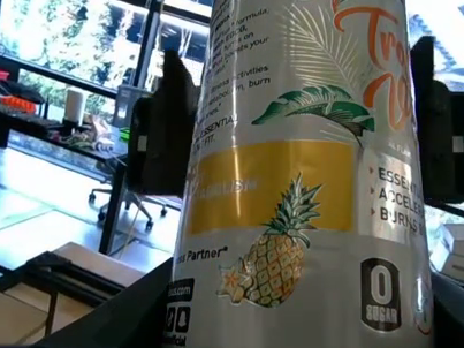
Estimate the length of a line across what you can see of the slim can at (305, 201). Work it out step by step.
Actual size ~ 5.2 cm
Edge pixels: (185, 202), (423, 201)
Apparent size = sqrt((423 - 185)**2 + (202 - 201)**2) = 238 px
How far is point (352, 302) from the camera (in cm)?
6.3
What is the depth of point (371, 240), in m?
0.067
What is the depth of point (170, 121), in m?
0.196
